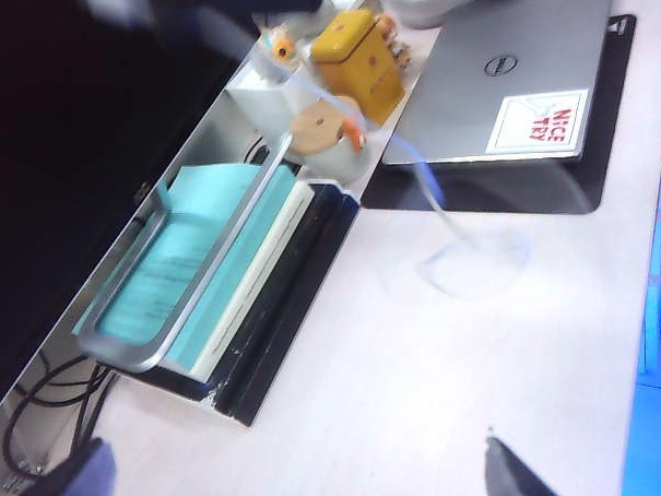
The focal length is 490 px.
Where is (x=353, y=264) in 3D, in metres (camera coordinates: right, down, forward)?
(0.026, 0.019, 0.566)

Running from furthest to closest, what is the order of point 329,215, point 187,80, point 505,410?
1. point 329,215
2. point 187,80
3. point 505,410

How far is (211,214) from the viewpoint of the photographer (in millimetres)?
577

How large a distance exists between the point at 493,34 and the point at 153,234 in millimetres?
514

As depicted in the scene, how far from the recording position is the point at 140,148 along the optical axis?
19.44 inches

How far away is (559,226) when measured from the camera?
47.2cm

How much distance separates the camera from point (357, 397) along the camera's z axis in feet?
1.517

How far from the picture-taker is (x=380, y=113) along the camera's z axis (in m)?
0.694

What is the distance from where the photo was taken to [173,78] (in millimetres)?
519

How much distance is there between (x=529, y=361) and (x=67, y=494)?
39.4 centimetres

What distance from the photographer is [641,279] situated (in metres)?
0.407

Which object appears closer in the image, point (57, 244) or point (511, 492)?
point (511, 492)

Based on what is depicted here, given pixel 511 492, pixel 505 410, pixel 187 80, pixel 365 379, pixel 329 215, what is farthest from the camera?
pixel 329 215

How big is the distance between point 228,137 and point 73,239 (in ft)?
1.332

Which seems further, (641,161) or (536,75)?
(536,75)

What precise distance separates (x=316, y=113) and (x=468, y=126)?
19.3cm

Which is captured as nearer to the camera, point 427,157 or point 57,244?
point 57,244

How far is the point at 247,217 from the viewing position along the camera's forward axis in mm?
548

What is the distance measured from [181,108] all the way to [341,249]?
0.233 meters

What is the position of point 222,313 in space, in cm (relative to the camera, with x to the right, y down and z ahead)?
(-11.0, 6.7, 50.9)

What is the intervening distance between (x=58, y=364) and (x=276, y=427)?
288 millimetres

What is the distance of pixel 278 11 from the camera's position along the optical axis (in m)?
0.209

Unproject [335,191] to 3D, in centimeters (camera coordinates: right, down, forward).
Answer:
(0.7, -6.8, 59.8)
